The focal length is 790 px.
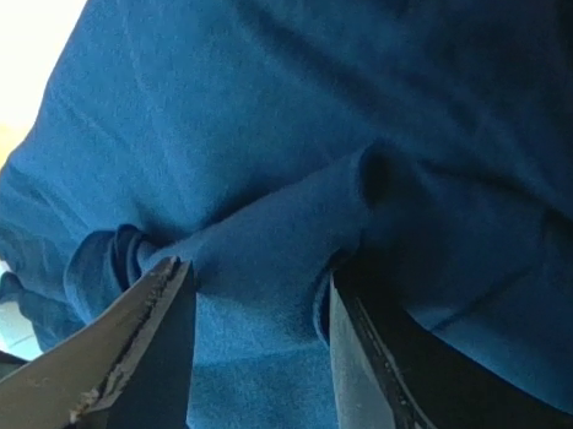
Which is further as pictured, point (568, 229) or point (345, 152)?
point (345, 152)

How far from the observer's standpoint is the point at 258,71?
133 mm

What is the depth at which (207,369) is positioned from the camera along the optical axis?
0.199 metres

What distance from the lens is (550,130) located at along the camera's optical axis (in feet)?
0.318

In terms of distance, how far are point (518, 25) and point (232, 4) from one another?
0.053 m

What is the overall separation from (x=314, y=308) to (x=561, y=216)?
0.054 metres

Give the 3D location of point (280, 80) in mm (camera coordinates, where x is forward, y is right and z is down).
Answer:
(131, -1, -22)

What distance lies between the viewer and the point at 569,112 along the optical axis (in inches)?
3.70

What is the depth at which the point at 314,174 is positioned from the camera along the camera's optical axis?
13.7 cm

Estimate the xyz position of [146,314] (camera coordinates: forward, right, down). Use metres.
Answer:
(0.111, -0.020, 0.014)

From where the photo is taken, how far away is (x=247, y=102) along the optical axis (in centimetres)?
14.0

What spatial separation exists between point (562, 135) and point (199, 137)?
7.9cm

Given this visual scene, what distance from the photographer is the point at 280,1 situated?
121 mm

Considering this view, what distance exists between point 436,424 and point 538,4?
4.9 cm

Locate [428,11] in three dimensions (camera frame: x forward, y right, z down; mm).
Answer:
(101, 18, -26)

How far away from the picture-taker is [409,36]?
105mm

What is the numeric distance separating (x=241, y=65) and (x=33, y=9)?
12.6cm

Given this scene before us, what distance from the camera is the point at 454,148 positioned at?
4.39 inches
